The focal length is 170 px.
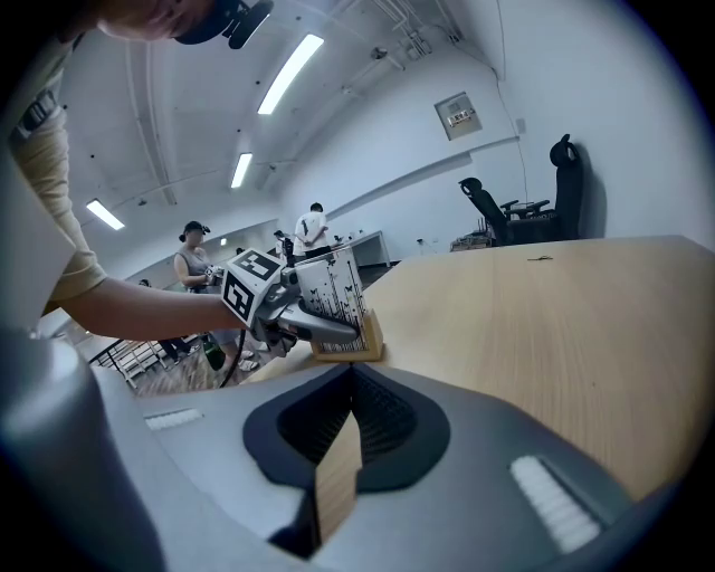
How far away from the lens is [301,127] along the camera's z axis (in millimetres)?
2495

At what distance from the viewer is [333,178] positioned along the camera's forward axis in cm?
305.0

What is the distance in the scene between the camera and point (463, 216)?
2.041m

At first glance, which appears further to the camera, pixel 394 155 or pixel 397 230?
pixel 397 230

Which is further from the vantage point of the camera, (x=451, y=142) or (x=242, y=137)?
(x=242, y=137)

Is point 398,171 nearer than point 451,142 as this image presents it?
No

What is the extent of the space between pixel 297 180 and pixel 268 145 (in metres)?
1.108

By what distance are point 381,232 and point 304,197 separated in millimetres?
2218

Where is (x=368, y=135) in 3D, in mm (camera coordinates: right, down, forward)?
(240, -2279, 2209)

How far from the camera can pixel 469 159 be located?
1.618m

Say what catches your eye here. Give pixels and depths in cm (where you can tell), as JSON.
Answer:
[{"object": "card stand", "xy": [341, 307], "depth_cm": 22.0}, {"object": "office chair", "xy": [564, 167]}]

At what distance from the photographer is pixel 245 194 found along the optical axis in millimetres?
4011

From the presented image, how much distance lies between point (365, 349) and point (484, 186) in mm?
2467

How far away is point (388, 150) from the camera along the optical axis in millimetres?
2166

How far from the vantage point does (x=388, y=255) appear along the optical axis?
3.205m

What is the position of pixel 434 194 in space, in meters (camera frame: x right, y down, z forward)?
(1.170, -1.217, 2.162)

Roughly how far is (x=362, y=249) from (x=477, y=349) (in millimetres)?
3429

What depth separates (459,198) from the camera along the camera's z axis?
1958mm
